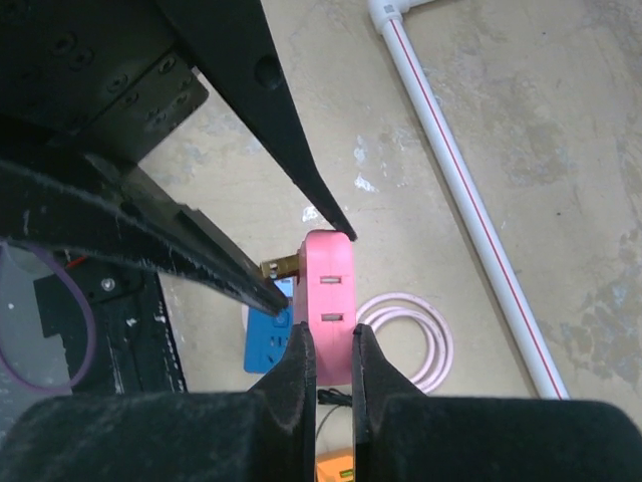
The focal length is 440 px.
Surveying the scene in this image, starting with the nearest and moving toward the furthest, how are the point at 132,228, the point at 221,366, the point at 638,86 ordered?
1. the point at 132,228
2. the point at 221,366
3. the point at 638,86

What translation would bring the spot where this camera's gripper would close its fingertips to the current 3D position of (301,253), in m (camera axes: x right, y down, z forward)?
(-0.013, -0.023, 0.018)

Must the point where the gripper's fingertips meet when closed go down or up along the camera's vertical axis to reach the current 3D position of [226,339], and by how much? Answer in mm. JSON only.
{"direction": "down", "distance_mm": 76}

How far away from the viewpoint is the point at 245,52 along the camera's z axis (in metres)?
0.105

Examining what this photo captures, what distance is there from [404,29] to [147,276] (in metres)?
0.424

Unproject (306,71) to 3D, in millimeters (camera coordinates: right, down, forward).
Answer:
(-17, -206, 533)

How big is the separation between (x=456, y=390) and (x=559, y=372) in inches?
4.20

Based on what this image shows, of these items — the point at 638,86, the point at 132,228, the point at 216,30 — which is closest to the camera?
the point at 216,30

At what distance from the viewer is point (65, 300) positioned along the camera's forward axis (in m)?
0.480

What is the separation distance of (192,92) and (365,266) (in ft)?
1.120

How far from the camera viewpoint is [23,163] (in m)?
0.095

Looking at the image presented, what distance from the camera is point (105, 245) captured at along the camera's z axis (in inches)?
4.70

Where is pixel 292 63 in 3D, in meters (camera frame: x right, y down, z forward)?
(-0.034, -0.217, 0.537)

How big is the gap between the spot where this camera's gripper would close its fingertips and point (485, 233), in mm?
341

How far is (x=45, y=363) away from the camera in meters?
0.467

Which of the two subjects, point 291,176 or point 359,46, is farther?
point 359,46

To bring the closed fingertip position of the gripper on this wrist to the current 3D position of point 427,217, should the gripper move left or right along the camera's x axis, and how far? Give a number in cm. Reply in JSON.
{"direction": "right", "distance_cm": 11.3}

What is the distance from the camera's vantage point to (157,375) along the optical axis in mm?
459

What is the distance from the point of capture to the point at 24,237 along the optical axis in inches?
4.07

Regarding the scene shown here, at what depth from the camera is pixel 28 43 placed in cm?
8.9

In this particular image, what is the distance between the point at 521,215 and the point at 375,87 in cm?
22.5

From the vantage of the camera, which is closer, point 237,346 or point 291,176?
point 291,176

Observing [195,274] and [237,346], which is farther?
[237,346]

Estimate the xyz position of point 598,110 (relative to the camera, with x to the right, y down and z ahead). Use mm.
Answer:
(326, -153, 494)

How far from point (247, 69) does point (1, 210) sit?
6.2cm

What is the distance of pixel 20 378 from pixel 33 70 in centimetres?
48.2

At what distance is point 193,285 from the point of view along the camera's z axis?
0.482 metres
